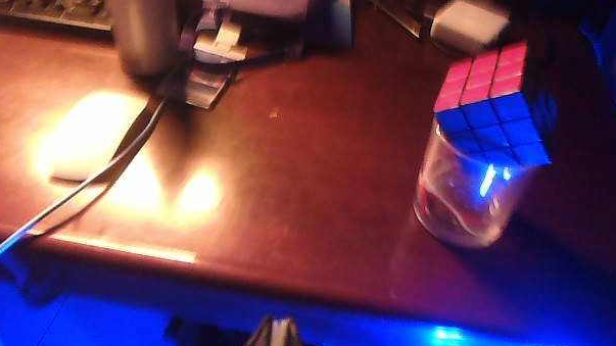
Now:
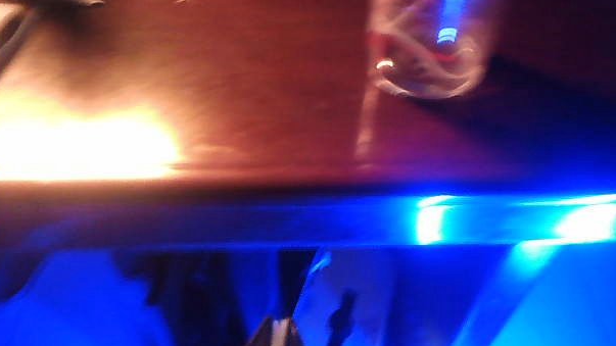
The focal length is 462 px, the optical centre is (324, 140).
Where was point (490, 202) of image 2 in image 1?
[489, 345]
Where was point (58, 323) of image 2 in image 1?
[84, 339]
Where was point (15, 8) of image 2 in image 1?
[146, 104]
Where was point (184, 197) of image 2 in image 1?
[256, 292]
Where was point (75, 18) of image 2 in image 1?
[189, 118]
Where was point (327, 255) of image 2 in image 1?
hidden
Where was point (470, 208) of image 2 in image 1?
out of view
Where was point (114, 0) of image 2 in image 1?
[217, 107]
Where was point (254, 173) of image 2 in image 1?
[311, 283]
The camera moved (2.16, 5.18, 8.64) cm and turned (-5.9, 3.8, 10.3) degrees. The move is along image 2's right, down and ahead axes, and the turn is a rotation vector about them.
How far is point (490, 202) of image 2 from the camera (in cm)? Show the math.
In image 1: (489, 345)
Lens distortion: small
Without the rotation = (489, 345) rotated by (5.9, -3.8, -10.3) degrees = (478, 259)
Shift in y = 259 - 202 = 57 px
Pixels from centre = 259 - 140 = 119 px
Depth = (focal length × move down - pixels from centre × move ahead) / shift = (462 × 5.18 - 119 × 8.64) / 57 = (2393.16 - 1028.16) / 57 = 1365 / 57 = 23.9 cm
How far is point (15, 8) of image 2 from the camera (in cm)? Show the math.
In image 1: (146, 104)
Lens distortion: small
Without the rotation = (146, 104) rotated by (5.9, -3.8, -10.3) degrees = (100, 91)
Shift in x = 100 - 15 = 85 px
Pixels from centre = 100 - 324 = -224 px
Depth = (focal length × move right - pixels from centre × move ahead) / shift = (462 × 2.16 - (-224) × 8.64) / 85 = (997.92 - (-1935.36)) / 85 = 2933.28 / 85 = 34.5 cm
